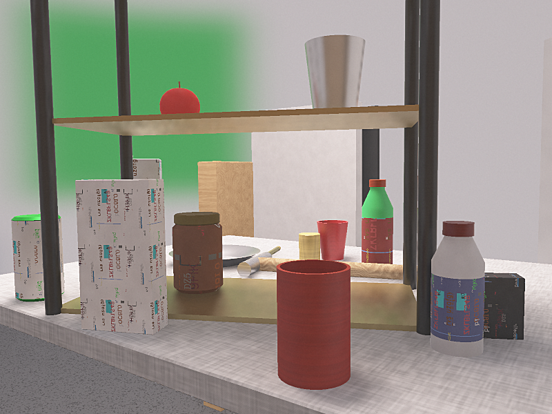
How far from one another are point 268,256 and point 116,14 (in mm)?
498

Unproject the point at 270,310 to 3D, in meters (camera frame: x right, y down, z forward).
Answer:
(-0.007, 0.131, 0.595)

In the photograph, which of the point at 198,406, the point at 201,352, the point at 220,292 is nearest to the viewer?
the point at 201,352

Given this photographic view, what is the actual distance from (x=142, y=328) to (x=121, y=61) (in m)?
0.467

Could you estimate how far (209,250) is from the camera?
67.5cm

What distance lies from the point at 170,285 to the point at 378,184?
395 mm

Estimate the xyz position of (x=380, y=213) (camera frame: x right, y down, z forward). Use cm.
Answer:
(18.3, 1.1, 81.7)

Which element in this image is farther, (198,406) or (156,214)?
(198,406)

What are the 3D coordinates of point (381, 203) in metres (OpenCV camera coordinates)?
(0.186, -0.005, 0.820)

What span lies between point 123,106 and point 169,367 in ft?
1.594

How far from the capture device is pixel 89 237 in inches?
21.17

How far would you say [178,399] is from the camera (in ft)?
7.254

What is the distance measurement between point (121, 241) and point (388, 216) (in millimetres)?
475

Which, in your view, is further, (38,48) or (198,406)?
(198,406)

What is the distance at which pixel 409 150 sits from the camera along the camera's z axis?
0.702m

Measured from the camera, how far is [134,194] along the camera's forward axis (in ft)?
1.705

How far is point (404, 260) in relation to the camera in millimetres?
719

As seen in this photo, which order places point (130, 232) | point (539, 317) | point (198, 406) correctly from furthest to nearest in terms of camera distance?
point (198, 406), point (539, 317), point (130, 232)

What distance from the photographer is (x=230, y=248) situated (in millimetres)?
1027

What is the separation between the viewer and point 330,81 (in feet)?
2.023

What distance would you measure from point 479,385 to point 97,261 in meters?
0.413

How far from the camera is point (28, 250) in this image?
0.663 meters

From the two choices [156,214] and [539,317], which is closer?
[156,214]
